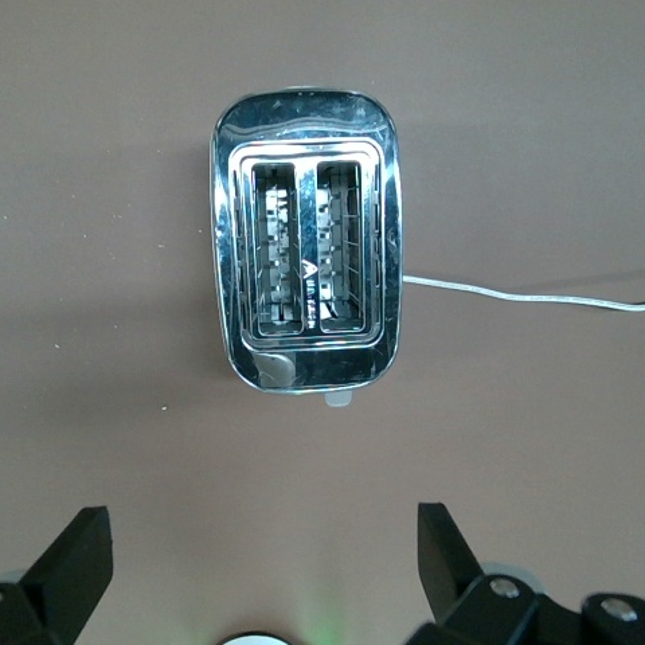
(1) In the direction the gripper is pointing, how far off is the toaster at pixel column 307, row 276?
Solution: 27 cm
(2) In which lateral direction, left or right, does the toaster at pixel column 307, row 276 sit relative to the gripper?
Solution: right
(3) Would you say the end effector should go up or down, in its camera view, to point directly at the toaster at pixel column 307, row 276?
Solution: up
